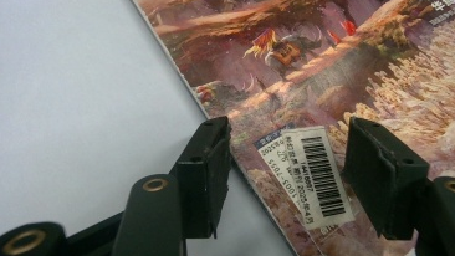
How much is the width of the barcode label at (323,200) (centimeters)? about 1.6 cm
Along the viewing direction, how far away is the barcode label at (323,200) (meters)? about 0.090 m
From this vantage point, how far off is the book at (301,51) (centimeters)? about 12.7 cm
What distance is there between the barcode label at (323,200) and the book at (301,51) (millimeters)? about 70 mm
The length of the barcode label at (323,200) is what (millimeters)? about 34 mm
